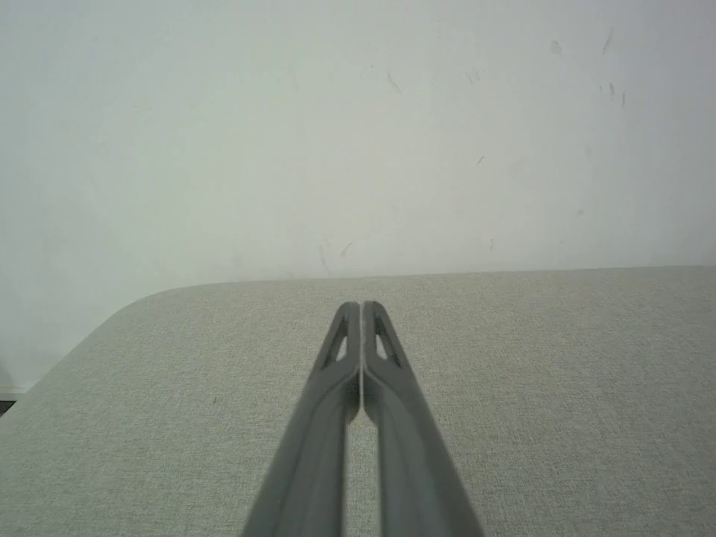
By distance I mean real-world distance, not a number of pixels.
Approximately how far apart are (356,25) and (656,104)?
398 mm

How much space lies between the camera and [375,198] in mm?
515

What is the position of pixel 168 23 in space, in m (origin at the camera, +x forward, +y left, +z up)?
(0.415, 0.221, 0.286)

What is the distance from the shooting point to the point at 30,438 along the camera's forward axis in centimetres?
28.3

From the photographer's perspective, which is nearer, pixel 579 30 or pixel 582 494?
pixel 582 494

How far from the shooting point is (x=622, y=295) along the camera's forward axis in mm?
351

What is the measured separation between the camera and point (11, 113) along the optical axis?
46.8 cm

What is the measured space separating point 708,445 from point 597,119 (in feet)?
1.33

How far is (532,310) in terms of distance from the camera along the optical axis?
1.149 ft

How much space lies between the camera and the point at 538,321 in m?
0.33

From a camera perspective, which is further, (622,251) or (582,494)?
(622,251)

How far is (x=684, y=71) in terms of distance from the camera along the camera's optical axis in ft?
1.37

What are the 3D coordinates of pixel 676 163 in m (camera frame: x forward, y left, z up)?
(0.475, -0.445, 0.147)

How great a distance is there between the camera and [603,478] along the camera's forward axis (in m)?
0.20

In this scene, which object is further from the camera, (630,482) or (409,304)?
(409,304)

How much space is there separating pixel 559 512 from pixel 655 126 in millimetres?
507

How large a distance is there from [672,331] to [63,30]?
28.15 inches

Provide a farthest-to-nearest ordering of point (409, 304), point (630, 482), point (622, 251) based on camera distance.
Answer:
point (622, 251) → point (409, 304) → point (630, 482)

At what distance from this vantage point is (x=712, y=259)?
54.2cm

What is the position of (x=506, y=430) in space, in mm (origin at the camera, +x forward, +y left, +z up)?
(240, -99, -108)

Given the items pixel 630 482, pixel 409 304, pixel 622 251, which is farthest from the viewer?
pixel 622 251

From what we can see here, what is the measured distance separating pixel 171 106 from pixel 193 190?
0.11 meters

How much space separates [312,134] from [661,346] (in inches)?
17.12
